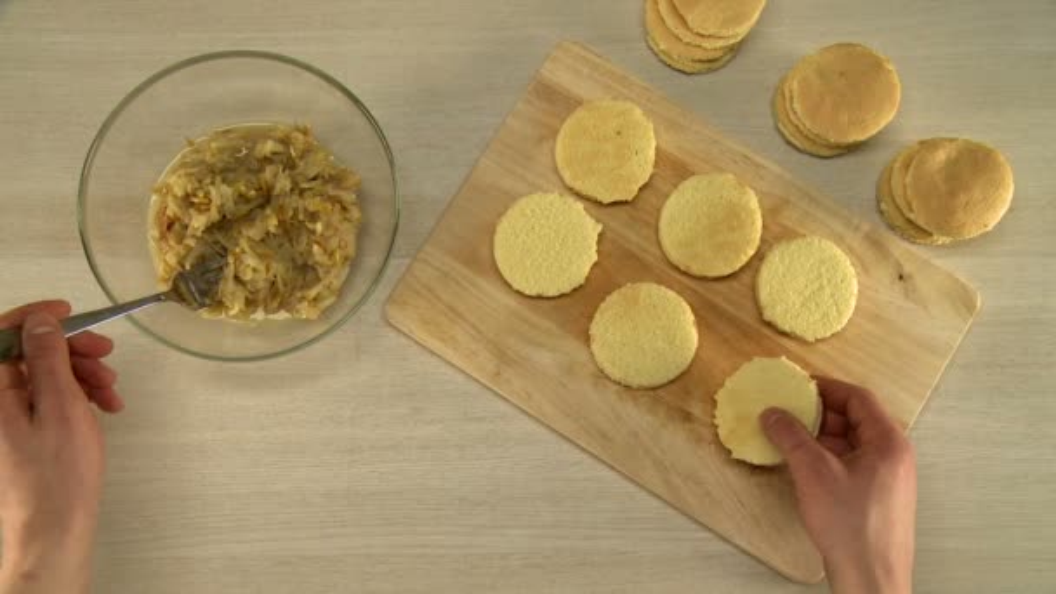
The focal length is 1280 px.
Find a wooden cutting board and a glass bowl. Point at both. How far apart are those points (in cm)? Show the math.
Wooden cutting board: pixel (726, 310), depth ≈ 93.4 cm
Glass bowl: pixel (197, 117), depth ≈ 92.6 cm
Difference across the image ≈ 41.0 cm
Depth difference = 93.4 - 92.6 = 0.8 cm
Total distance = √(difference across the image² + depth difference²) = √(41.0² + 0.8²) = 41.0 cm
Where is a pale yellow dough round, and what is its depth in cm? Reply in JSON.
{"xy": [957, 188], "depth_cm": 92.6}
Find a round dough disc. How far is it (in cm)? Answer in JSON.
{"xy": [759, 398], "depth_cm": 89.5}
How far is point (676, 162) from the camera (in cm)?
95.6
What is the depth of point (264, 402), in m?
0.931
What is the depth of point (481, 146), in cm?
97.3
